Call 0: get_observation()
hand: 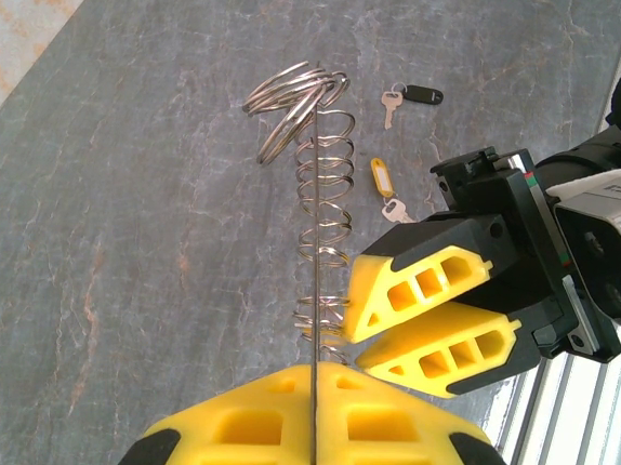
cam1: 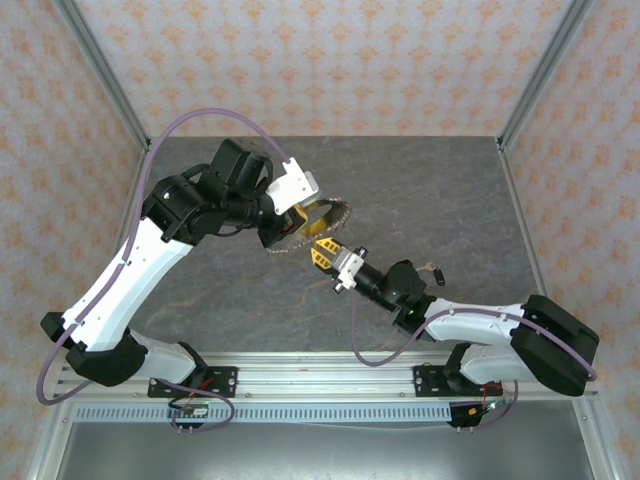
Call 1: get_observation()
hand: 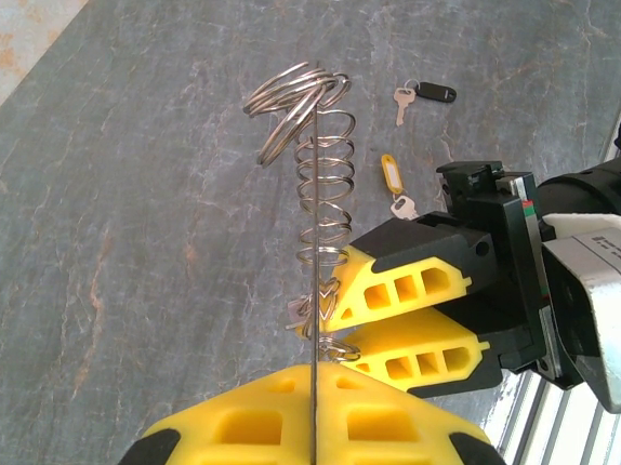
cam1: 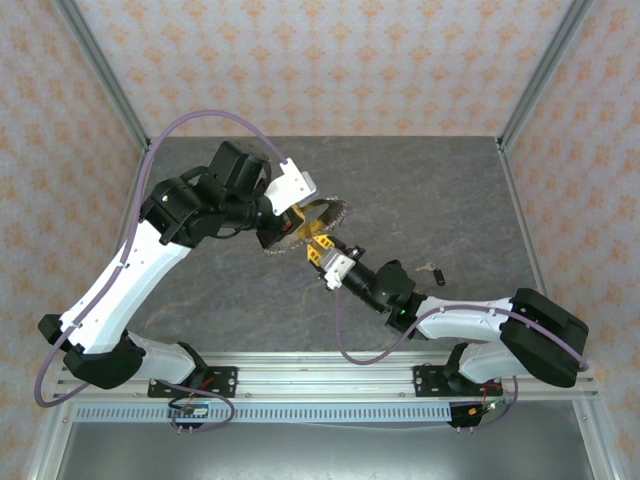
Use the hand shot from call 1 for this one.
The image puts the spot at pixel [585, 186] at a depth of 19 cm.
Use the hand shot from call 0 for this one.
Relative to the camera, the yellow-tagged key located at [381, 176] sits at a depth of 48 cm.
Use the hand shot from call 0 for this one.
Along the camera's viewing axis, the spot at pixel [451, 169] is 20 cm out.
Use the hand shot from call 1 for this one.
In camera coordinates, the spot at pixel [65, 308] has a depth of 46 cm.
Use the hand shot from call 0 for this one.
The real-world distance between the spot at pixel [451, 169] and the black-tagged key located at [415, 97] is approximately 35 cm.
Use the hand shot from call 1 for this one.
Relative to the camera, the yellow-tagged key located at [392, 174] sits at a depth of 47 cm.
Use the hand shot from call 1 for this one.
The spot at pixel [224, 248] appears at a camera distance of 47 cm.
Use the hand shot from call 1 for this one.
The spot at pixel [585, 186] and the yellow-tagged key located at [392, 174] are 28 cm apart.
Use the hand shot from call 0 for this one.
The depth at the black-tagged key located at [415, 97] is 51 cm.
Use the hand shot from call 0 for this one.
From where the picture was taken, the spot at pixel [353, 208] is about 48 cm away.
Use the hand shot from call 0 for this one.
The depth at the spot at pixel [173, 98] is 54 cm.
